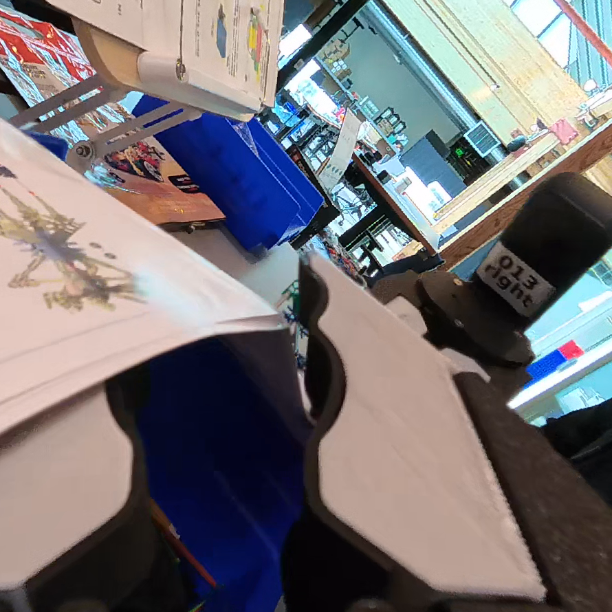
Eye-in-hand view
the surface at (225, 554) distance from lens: 32.7 cm
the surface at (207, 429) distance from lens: 31.4 cm
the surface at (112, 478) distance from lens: 7.1 cm
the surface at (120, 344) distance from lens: 9.6 cm
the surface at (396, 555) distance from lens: 6.6 cm
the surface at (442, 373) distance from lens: 9.7 cm
